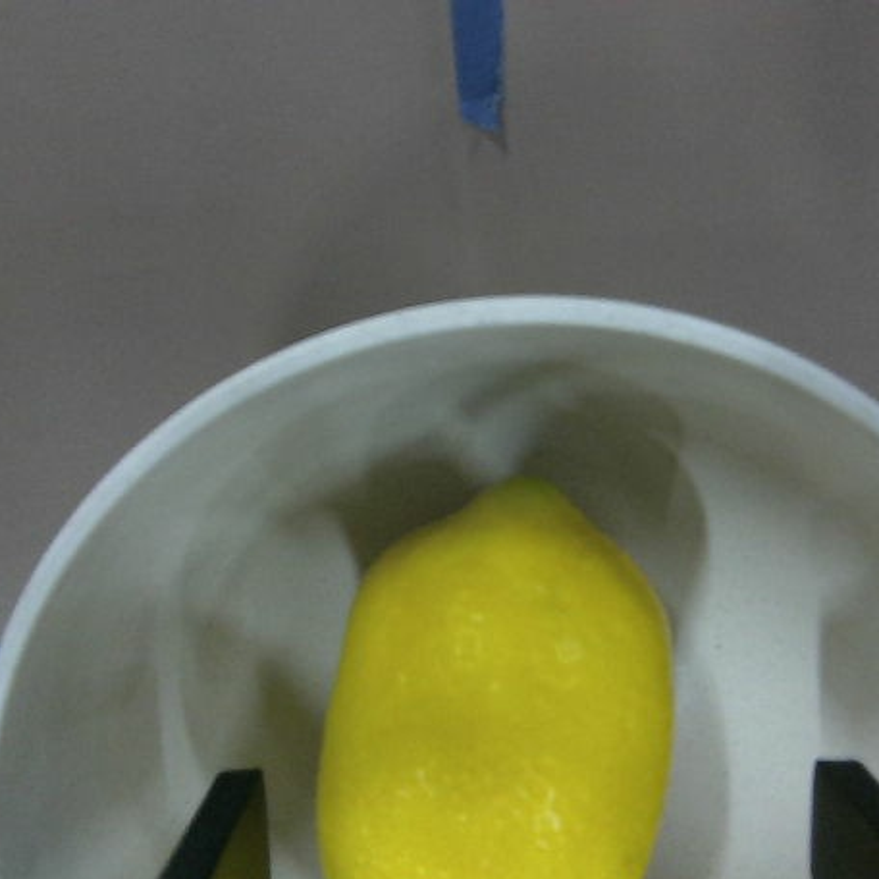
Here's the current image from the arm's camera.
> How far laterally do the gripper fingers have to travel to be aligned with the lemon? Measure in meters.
0.006m left
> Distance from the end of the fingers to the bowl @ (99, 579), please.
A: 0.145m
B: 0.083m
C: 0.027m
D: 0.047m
B
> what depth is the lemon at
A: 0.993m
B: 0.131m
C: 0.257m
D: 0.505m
B
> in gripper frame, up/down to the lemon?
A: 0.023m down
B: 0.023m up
B
